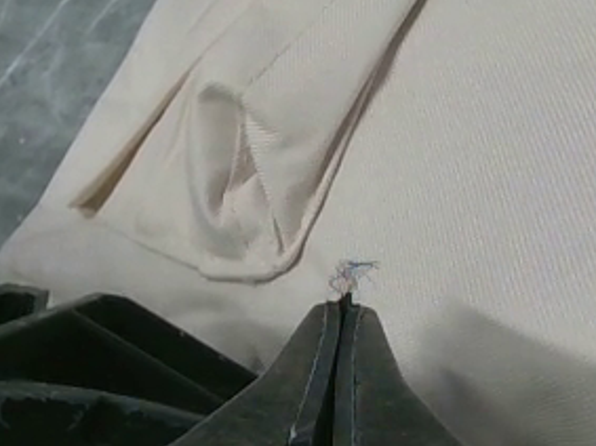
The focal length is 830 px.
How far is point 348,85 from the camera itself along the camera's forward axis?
204 millimetres

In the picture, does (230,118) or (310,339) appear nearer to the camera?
(310,339)

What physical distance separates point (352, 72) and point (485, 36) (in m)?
0.03

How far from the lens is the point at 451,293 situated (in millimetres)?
182

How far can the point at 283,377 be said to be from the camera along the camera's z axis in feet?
0.35

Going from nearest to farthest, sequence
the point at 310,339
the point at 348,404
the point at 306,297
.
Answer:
the point at 348,404 → the point at 310,339 → the point at 306,297

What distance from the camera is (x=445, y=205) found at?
187 mm

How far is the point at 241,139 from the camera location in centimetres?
22.1

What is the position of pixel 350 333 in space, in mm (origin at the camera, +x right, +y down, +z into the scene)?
(8, 17, 125)

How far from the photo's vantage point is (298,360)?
0.371 feet

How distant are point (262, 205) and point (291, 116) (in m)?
0.03

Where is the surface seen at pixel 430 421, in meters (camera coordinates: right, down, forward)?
(0.015, 0.022, 0.090)

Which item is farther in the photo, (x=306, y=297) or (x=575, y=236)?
(x=306, y=297)

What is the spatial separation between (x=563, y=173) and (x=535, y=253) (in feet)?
0.06

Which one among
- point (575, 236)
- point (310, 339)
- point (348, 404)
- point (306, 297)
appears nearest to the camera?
point (348, 404)

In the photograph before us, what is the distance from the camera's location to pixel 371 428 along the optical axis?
0.289ft

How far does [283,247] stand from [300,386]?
0.385 ft

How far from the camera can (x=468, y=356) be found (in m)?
0.18

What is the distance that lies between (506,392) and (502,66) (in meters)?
0.07

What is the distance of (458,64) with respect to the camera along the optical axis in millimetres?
192

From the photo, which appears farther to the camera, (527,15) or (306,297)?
(306,297)

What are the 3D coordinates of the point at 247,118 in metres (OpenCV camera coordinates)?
(-0.013, -0.027, 0.218)

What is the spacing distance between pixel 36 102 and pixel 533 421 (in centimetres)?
37.2
